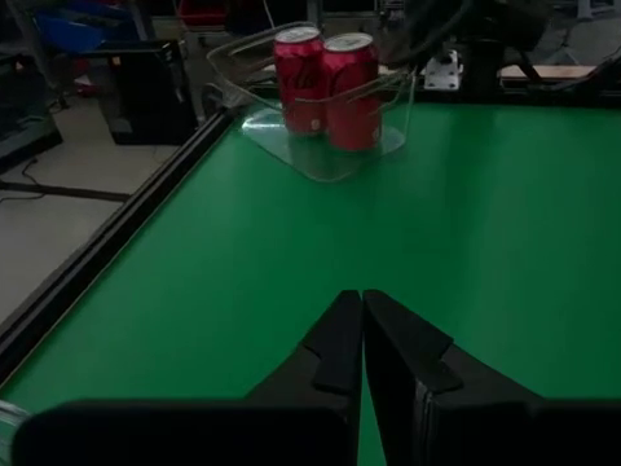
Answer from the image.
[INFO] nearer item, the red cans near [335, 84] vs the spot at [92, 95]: The red cans near [335, 84].
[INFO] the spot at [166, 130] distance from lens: 2.51 m.
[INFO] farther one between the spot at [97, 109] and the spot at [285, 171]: The spot at [97, 109].
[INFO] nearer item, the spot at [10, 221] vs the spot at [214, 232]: The spot at [214, 232].
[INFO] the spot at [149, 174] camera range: 2.31 m.
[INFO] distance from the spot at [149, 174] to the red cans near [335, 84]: 2.07 m.
